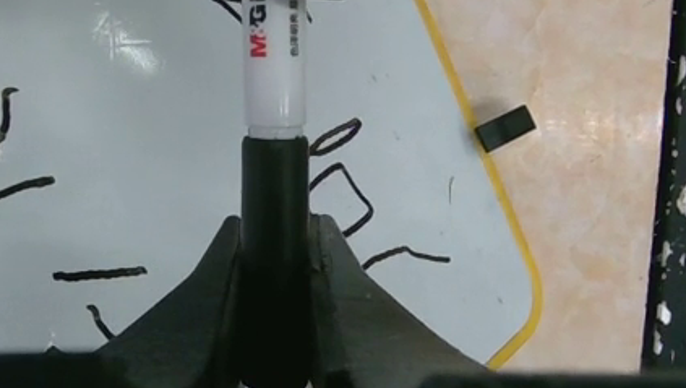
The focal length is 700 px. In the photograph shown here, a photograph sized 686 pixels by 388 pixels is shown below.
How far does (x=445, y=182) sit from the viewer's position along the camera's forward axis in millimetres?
324

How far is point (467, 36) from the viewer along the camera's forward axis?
1.190ft

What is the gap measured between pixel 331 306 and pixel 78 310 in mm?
143

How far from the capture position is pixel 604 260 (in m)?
0.381

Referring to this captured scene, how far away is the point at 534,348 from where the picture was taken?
1.284 ft

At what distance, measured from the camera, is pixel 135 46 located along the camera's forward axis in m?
0.237

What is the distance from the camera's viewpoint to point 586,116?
0.368 m

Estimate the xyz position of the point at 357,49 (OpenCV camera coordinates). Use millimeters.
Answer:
(6, -63, 302)

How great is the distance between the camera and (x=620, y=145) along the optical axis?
1.212 feet

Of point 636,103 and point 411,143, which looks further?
point 636,103

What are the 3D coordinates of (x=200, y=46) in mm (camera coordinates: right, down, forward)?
(-53, -55, 253)

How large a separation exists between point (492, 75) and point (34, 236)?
24.4cm

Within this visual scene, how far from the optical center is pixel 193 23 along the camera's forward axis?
0.829 feet

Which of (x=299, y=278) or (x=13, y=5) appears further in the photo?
(x=13, y=5)

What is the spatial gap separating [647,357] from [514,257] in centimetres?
10.6

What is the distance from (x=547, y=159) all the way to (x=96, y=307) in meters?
0.246

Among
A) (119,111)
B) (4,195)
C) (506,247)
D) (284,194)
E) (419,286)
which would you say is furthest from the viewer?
(506,247)
